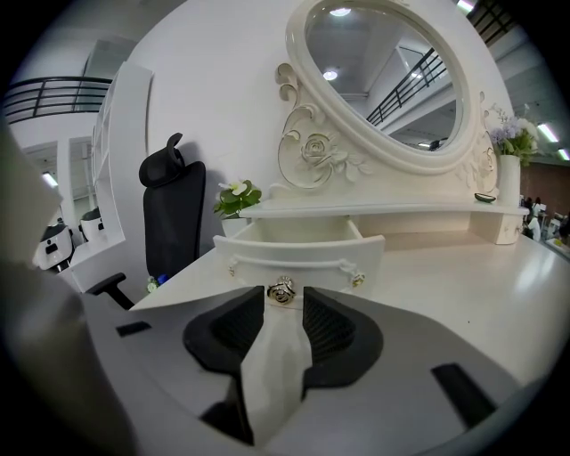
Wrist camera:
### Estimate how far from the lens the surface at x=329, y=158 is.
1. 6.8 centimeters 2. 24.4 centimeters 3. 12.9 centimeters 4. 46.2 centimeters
2

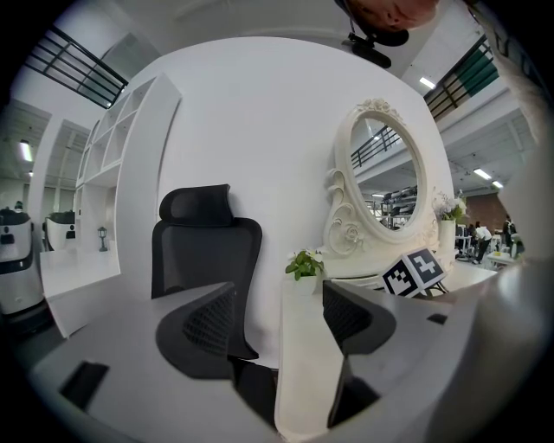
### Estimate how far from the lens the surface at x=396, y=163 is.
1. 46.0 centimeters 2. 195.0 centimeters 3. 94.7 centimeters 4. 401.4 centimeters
1

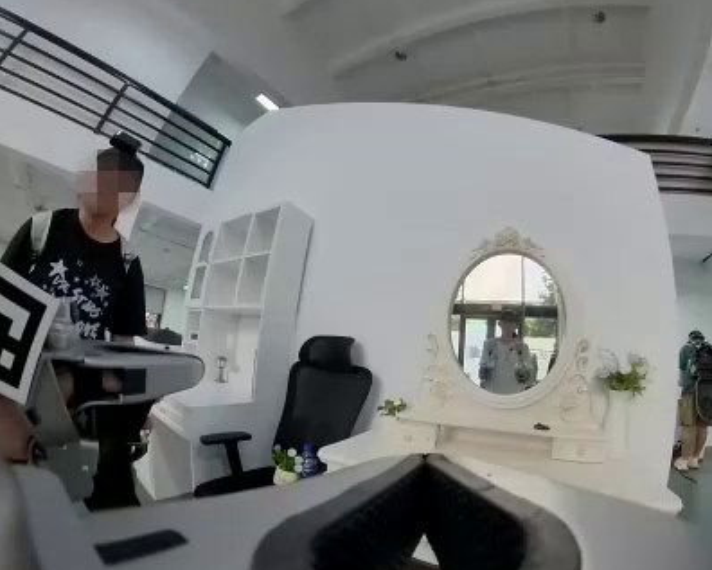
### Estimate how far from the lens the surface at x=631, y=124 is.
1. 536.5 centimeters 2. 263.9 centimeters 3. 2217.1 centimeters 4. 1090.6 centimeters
2

